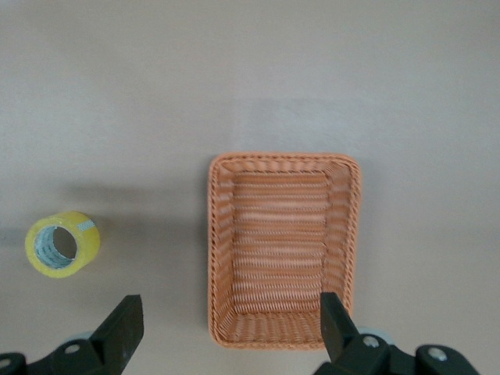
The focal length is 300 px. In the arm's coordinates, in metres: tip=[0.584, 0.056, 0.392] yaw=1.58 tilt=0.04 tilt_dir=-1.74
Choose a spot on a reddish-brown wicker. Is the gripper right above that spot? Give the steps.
Reddish-brown wicker: pixel (283, 210)
Going straight down, the gripper lands at: (251, 198)
Error right in the picture ≈ 0.059 m
Error up in the picture ≈ -0.024 m
Picture right, in the arm's axes = (cos(yaw), sin(yaw)) = (cos(1.58), sin(1.58)) = (-0.009, 1.000)
Picture up, in the arm's axes = (-sin(yaw), cos(yaw)) = (-1.000, -0.009)
Move = error right × picture right + error up × picture up = 0.059 × (-0.009, 1.000) + (-0.024) × (-1.000, -0.009) = (0.023, 0.059) m
New position = tip + move = (0.584, 0.056) + (0.023, 0.059) = (0.607, 0.115) m
Distance to move = √(0.023² + 0.059²) = 0.063 m
Lined up (within 0.02 m)? 0.063 ≥ 0.02, so no
